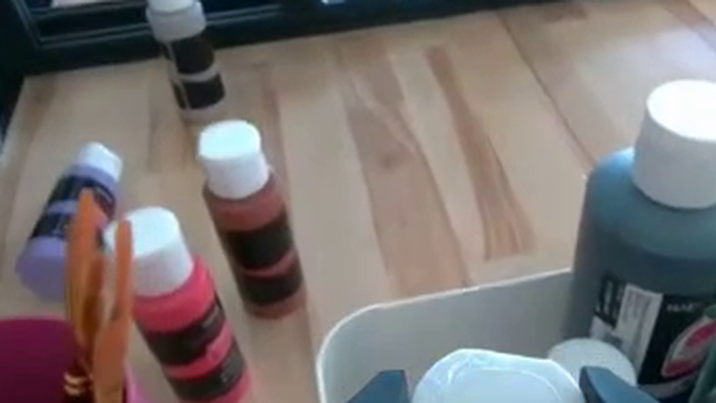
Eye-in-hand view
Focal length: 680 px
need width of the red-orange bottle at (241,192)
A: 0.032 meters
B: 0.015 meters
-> A
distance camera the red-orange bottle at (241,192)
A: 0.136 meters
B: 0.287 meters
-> B
